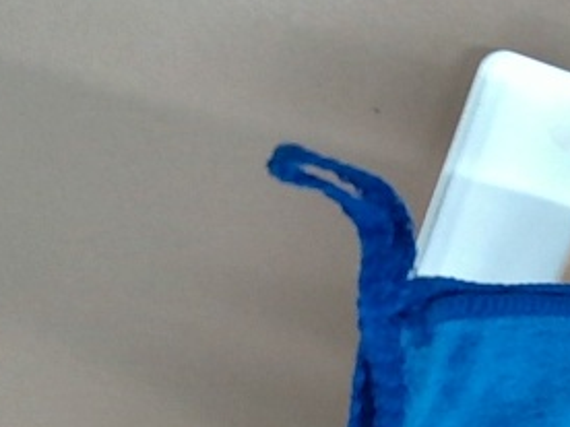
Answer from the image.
Q: distance between the point at (283, 128) and the point at (62, 223)? Give it in millimetres.
Answer:
110
What's the distance from my viewpoint to the point at (283, 128)? Give it in millimetres.
Answer:
357
i need the depth for the point at (347, 343)
Give it in millimetres.
Answer:
376
What depth does the camera see the point at (62, 223) at? Give it in millimetres.
Answer:
379
Give me the depth of the point at (546, 306). Give it in millimetres.
Answer:
163
how far away is the point at (347, 343) from the point at (546, 306)
Give it in millimetres.
Answer:
219
